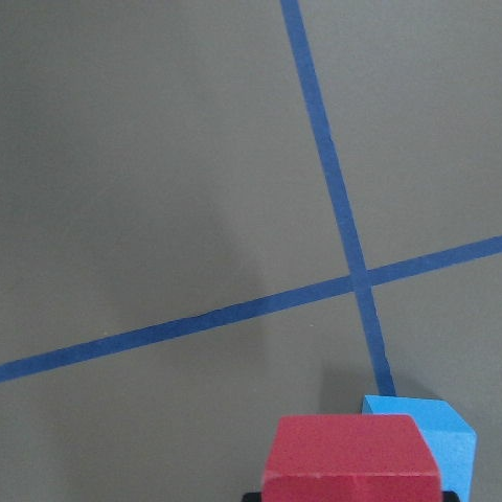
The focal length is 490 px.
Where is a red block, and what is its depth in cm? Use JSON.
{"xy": [327, 457], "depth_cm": 14.2}
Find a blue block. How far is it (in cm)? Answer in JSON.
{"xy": [451, 438], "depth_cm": 23.8}
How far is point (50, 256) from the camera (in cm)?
27.2
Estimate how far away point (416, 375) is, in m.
0.290
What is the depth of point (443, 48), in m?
0.281
